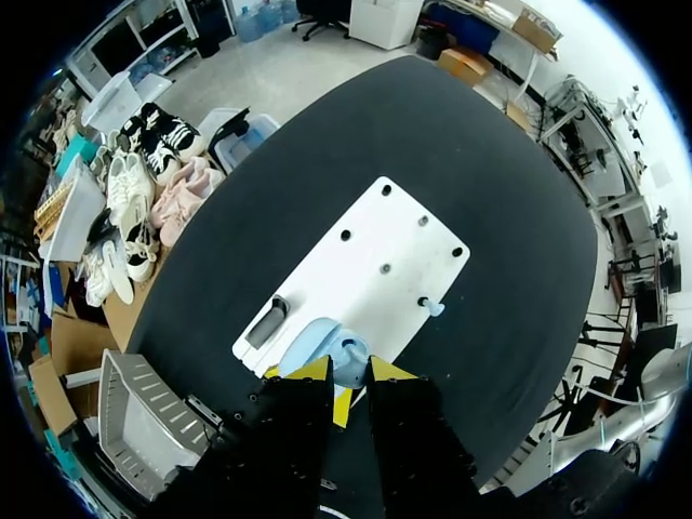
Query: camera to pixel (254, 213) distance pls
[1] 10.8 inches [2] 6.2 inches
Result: [1]
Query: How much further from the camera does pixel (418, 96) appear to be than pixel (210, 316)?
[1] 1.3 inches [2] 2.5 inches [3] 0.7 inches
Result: [2]
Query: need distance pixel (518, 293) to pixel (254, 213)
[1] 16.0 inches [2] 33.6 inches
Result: [1]
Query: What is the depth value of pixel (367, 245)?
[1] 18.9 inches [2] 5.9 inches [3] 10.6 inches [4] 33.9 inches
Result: [3]
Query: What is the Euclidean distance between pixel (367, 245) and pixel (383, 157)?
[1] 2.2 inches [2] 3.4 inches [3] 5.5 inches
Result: [3]
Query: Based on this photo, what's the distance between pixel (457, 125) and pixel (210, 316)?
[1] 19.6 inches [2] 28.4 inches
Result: [1]
